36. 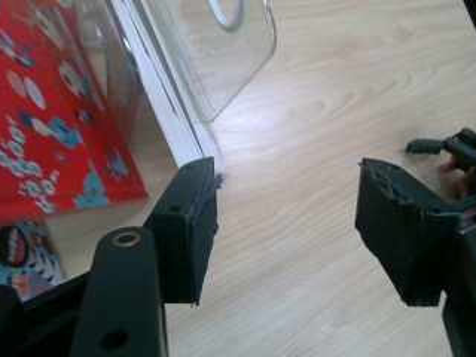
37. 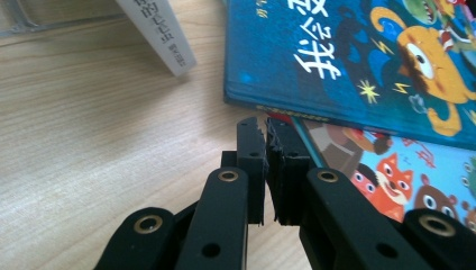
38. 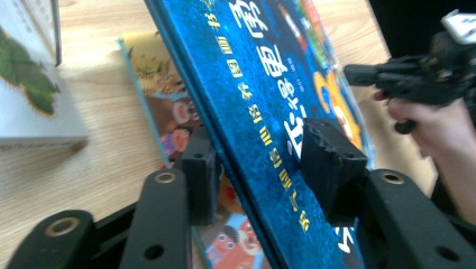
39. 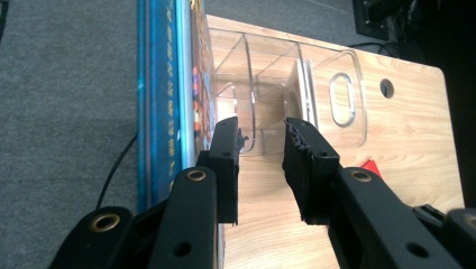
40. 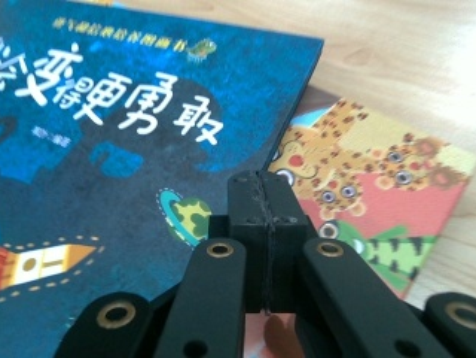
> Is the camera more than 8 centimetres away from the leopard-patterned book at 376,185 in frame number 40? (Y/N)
Y
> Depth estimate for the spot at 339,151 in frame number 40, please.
~12.7 centimetres
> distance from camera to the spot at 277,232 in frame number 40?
~7.2 centimetres
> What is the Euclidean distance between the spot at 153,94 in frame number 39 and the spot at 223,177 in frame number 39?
~4.6 centimetres
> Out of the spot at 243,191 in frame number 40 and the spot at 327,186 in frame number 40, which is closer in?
The spot at 243,191 in frame number 40
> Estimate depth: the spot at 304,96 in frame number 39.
~31.8 centimetres
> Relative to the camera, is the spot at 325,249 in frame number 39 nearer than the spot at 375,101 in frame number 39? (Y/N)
Y
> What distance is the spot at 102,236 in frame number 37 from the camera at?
~11.1 centimetres
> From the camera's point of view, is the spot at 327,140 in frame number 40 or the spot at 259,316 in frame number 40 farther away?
The spot at 327,140 in frame number 40
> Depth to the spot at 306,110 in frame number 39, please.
~31.6 centimetres
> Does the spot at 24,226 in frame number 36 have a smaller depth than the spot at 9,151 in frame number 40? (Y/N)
N
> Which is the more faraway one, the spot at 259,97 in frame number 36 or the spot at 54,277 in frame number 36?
The spot at 259,97 in frame number 36
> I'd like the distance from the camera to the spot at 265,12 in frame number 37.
~16.6 centimetres
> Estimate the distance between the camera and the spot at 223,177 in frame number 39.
~8.0 centimetres
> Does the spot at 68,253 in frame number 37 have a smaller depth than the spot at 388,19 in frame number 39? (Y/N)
Y
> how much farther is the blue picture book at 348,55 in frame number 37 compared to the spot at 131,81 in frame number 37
~3.4 centimetres
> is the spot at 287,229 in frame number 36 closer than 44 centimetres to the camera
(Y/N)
Y
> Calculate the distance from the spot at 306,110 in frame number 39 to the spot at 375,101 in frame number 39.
~34.1 centimetres
